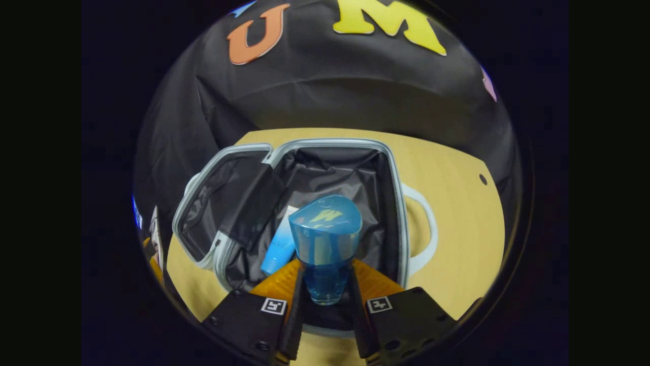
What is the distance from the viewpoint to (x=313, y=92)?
1.578ft

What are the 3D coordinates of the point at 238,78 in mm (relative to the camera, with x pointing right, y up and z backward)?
(-399, 552, -475)

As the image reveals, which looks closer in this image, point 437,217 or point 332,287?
point 332,287

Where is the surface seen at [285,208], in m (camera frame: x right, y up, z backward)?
(-0.080, -0.049, -0.301)

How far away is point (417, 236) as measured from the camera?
0.806 feet

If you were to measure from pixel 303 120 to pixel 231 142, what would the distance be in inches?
19.40

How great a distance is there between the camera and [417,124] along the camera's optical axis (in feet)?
1.440

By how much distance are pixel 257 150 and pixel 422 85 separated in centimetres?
54.4

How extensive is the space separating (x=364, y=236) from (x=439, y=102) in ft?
1.621

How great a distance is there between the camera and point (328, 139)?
12.71 inches

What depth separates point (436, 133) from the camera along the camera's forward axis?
0.435 m

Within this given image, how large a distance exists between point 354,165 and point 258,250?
27.4 cm

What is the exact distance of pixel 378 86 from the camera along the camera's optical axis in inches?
15.10

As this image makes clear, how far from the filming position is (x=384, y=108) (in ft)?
1.444

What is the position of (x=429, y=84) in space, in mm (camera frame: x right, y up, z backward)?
(306, 344, -306)

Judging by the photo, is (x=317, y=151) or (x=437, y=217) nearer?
(x=437, y=217)

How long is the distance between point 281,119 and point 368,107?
375mm

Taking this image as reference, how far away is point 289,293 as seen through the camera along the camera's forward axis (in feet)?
0.257

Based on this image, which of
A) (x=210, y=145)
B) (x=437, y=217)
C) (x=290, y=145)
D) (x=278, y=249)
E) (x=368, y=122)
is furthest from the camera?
(x=210, y=145)

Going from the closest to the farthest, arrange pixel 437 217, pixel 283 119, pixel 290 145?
pixel 437 217 < pixel 290 145 < pixel 283 119

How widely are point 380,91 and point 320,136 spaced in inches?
10.59

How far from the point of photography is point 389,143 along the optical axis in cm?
44.8

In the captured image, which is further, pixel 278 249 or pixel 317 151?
pixel 317 151
